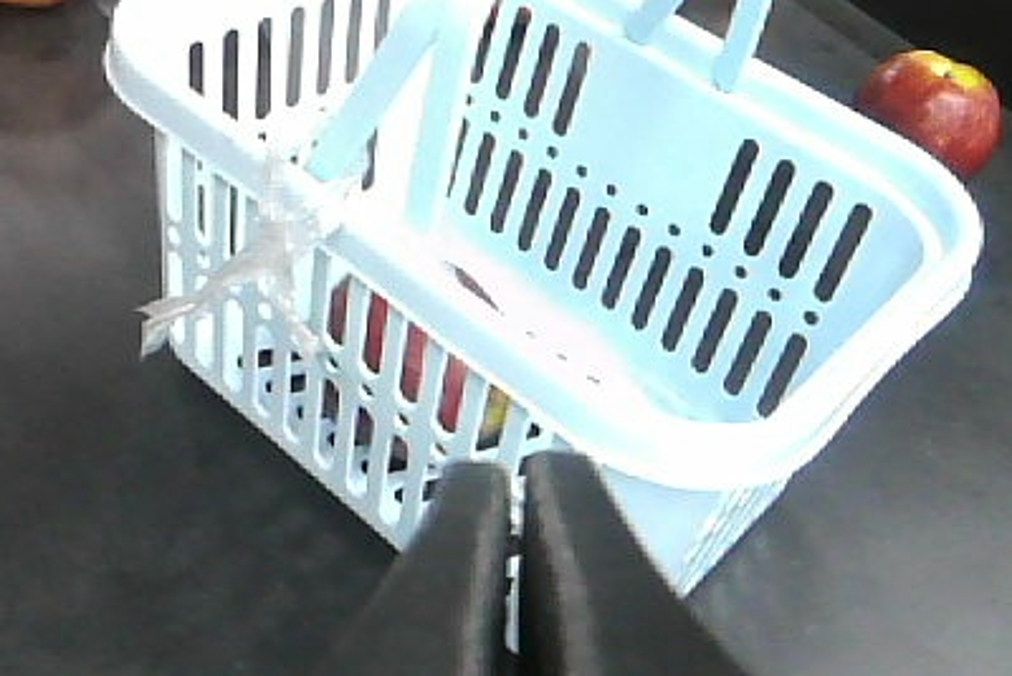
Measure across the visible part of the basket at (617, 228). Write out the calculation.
True size ~ 31.0 cm
Edges: (149, 351), (922, 149)
Size in the image = sqrt((922 - 149)**2 + (351 - 149)**2) = 799 px
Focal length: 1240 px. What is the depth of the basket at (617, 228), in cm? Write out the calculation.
Distance from the camera = focal length * true size / size in the image = 1240 * 31.0 / 799 = 48.1 cm
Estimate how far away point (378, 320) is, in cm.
42.6
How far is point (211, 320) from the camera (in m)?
0.46
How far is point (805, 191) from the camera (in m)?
0.47
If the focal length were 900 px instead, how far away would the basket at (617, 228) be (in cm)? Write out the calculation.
Distance from the camera = focal length * true size / size in the image = 900 * 31.0 / 799 = 34.9 cm
